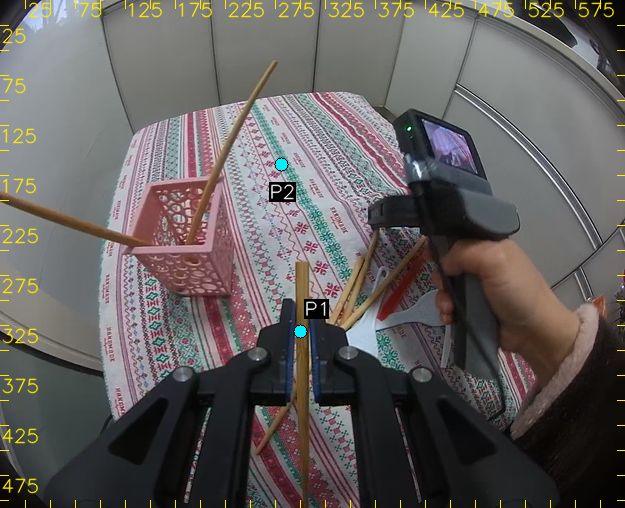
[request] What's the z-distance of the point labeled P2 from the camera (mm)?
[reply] 366 mm
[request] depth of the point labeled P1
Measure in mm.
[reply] 108 mm
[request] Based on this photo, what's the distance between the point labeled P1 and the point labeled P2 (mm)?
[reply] 310 mm
